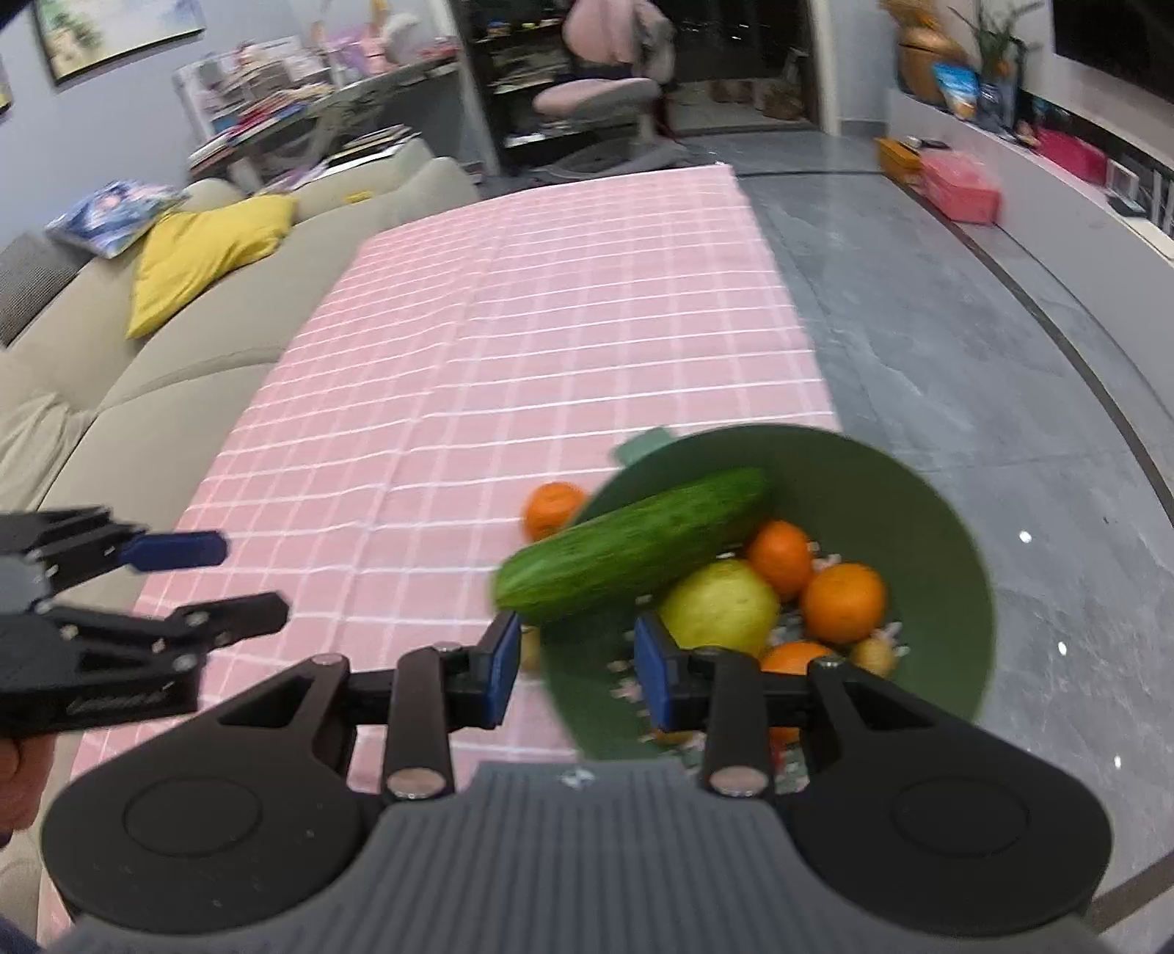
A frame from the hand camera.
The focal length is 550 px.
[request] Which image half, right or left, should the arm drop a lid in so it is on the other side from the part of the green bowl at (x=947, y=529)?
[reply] Left
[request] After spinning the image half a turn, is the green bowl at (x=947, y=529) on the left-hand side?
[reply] Yes
